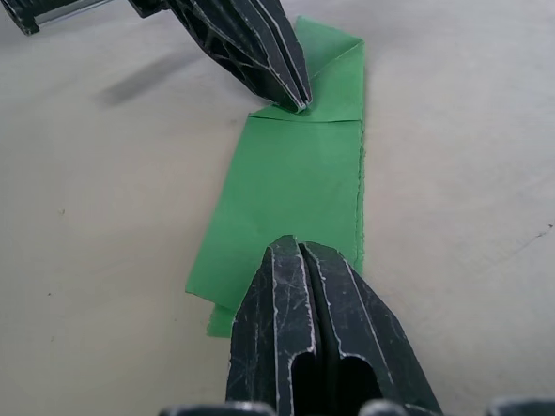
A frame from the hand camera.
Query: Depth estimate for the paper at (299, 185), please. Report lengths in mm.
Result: about 117 mm
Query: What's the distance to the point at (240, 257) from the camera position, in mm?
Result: about 106 mm
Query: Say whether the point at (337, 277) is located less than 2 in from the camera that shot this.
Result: no
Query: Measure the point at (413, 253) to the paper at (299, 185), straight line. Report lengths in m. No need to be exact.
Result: about 0.04 m
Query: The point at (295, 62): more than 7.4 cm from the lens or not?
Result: yes
